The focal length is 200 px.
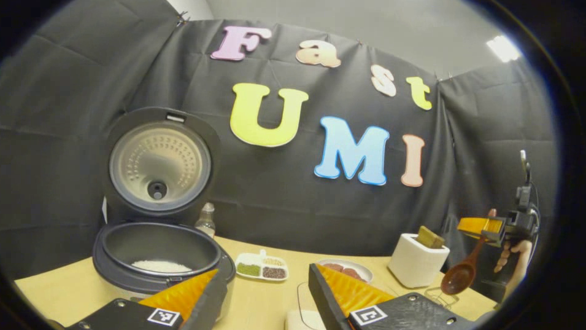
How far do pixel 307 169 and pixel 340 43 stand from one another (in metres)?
1.023

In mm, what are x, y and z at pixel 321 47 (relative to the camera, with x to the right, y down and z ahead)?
(212, -859, 1055)

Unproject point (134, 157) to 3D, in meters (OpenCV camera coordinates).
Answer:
(-0.324, -0.022, 0.307)

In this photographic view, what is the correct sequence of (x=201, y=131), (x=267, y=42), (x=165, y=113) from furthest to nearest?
(x=267, y=42)
(x=201, y=131)
(x=165, y=113)

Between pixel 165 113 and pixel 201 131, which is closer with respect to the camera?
pixel 165 113

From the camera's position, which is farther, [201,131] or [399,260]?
[399,260]

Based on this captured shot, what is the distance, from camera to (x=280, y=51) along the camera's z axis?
1011mm

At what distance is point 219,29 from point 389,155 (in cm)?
142.0

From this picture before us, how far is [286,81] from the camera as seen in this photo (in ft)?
3.219

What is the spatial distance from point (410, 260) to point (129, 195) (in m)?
0.898

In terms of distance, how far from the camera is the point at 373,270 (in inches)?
26.64

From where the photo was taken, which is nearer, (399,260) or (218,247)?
(218,247)

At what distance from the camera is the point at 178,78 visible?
0.868 meters

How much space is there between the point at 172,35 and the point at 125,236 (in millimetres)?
1416

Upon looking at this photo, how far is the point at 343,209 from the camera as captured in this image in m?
0.958

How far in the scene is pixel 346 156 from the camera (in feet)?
3.187

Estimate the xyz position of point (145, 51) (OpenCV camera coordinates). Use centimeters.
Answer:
(-83.1, -79.2, 72.2)

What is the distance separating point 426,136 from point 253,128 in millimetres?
1117

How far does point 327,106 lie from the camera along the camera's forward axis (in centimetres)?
98.9

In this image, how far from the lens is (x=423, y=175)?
42.09 inches

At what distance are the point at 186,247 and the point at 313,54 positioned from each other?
1258 millimetres

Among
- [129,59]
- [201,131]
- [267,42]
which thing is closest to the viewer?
[201,131]

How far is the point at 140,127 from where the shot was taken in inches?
11.29
